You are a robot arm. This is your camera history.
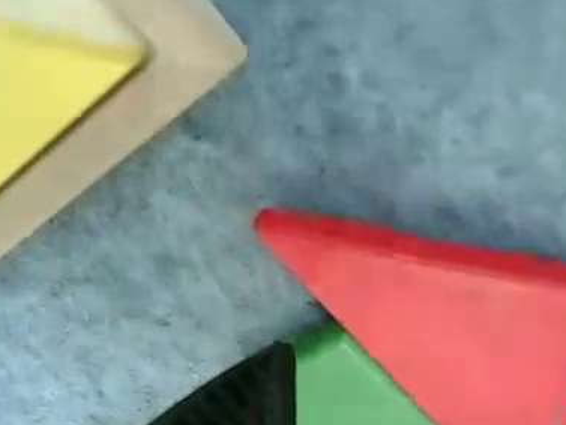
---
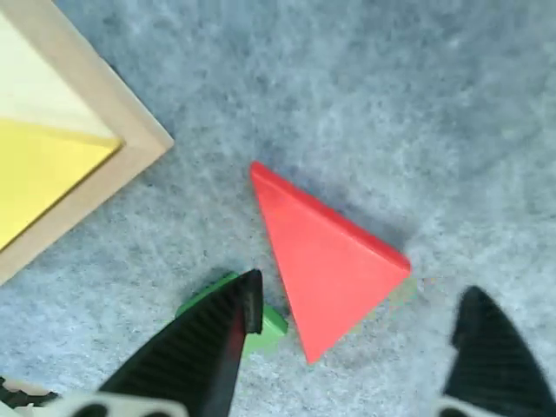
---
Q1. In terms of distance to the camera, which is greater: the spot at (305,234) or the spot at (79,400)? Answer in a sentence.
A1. The spot at (305,234) is further away.

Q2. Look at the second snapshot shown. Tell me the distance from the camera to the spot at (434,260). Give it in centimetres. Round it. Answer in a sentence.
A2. I'd say 15cm.

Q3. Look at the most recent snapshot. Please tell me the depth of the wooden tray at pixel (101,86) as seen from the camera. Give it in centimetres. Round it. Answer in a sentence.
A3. Its depth is about 12cm.

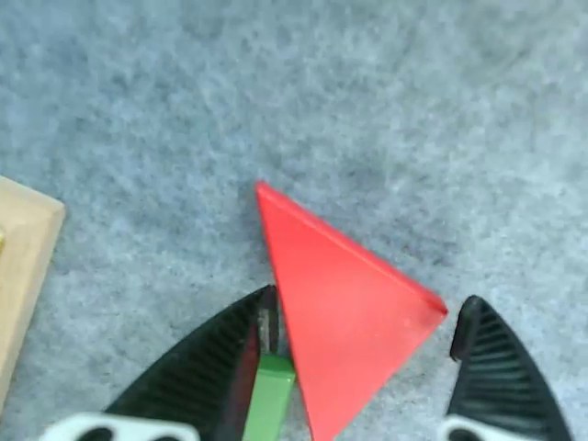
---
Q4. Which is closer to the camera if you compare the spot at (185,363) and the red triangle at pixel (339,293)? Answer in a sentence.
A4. The spot at (185,363) is closer to the camera.

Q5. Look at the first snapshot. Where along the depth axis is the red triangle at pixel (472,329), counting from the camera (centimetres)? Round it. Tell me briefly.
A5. Depth: 12cm.

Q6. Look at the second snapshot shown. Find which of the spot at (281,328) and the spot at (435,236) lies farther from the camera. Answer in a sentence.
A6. The spot at (281,328) is deeper.

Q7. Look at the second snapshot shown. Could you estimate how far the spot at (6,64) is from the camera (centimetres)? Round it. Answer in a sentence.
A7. It's roughly 13cm from the lens.

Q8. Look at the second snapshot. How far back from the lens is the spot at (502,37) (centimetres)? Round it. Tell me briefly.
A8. Depth: 11cm.

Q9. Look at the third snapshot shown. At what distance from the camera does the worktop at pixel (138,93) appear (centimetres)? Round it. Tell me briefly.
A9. Estimated at 11cm.

